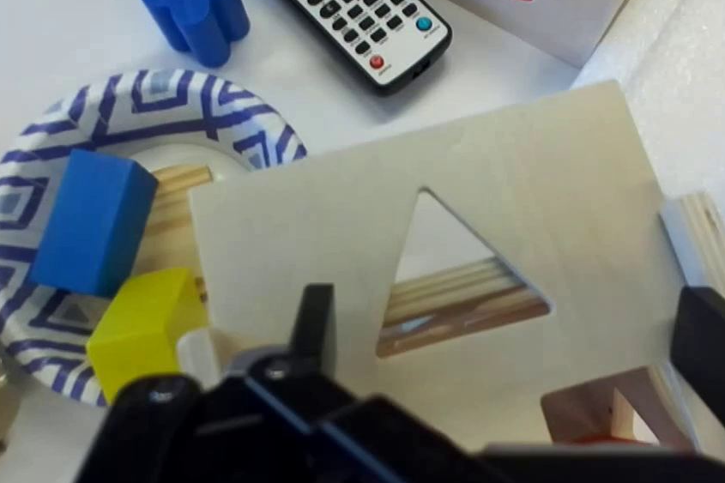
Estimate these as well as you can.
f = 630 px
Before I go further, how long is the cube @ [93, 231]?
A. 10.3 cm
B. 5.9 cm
B
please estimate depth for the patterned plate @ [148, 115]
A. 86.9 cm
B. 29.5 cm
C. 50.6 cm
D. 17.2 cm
B
